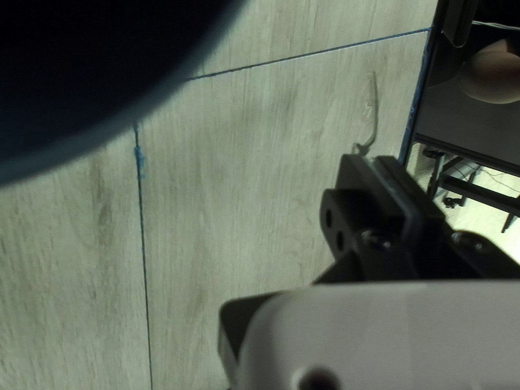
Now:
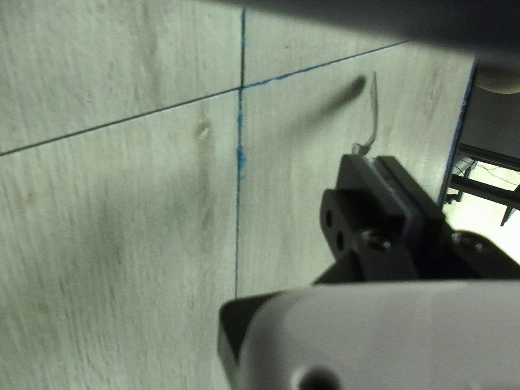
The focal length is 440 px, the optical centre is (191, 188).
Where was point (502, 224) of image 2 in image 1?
[503, 231]
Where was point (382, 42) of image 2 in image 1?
[302, 49]
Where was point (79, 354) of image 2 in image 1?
out of view
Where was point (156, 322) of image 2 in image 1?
[53, 309]
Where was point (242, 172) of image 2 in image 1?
[142, 171]
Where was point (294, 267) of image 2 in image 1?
[213, 263]
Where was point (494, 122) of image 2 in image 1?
[495, 128]
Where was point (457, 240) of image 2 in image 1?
on the gripper
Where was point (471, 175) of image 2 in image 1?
[476, 181]
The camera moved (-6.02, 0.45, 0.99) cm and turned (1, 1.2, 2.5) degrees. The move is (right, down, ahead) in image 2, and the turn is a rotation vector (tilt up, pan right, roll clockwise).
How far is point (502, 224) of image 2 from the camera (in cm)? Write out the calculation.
Same point in image 1: (503, 231)
Lens distortion: small
Without the rotation = (503, 231) rotated by (-1, -1.2, -2.5) degrees = (492, 225)
Parallax in x = 492 - 502 = -10 px
Pixels from centre = 492 - 191 = 301 px
Depth = (focal length * move right - pixels from centre * move ahead) / parallax = (440 * (-6.02) - 301 * 0.99) / (-10) = (-2648.8 - 297.99) / (-10) = -2946.79 / (-10) = 294.7 cm
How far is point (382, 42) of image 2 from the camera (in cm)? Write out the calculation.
Same point in image 1: (302, 49)
Lens distortion: small
Without the rotation = (302, 49) rotated by (-1, -1.2, -2.5) degrees = (286, 54)
Parallax in x = 286 - 382 = -96 px
Pixels from centre = 286 - 191 = 95 px
Depth = (focal length * move right - pixels from centre * move ahead) / parallax = (440 * (-6.02) - 95 * 0.99) / (-96) = (-2648.8 - 94.05) / (-96) = -2742.85 / (-96) = 28.6 cm
